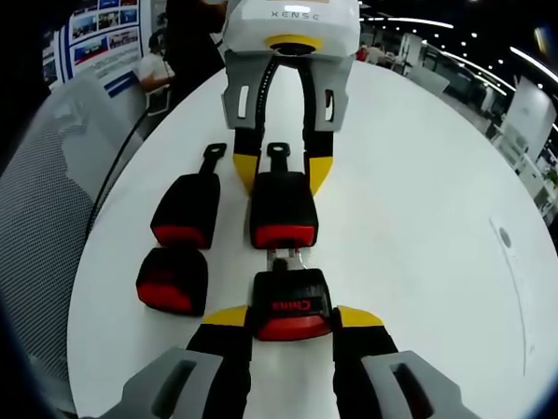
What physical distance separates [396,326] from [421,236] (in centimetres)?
10.3

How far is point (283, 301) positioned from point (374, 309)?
8.0 cm

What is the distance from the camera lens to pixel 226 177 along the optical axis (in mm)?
216

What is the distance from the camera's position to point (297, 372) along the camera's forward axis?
0.333 feet

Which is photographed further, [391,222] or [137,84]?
[137,84]

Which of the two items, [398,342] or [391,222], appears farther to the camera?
[391,222]

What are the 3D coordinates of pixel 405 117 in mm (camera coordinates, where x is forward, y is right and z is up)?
(384, 317, 235)

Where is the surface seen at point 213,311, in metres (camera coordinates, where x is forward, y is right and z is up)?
(0.129, -0.050, -0.076)

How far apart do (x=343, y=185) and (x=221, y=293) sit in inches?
6.60

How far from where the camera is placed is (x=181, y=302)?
111mm

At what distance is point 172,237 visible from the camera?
5.61 inches

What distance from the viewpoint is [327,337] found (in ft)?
0.387

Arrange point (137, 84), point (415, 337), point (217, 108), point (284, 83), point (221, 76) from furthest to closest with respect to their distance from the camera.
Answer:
point (137, 84)
point (221, 76)
point (284, 83)
point (217, 108)
point (415, 337)

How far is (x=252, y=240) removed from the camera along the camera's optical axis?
153 millimetres

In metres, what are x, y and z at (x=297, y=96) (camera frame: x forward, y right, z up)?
(0.393, 0.039, 0.255)

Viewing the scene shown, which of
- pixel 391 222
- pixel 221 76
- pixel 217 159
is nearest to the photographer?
pixel 391 222

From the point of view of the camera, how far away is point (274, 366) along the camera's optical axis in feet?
0.344

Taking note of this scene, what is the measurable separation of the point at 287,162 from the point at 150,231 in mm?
173

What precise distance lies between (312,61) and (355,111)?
29.1cm

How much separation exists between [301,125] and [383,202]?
0.590 feet

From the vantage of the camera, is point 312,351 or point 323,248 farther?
point 323,248

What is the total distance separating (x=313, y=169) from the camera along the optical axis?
6.86 inches

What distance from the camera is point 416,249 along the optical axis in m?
0.162
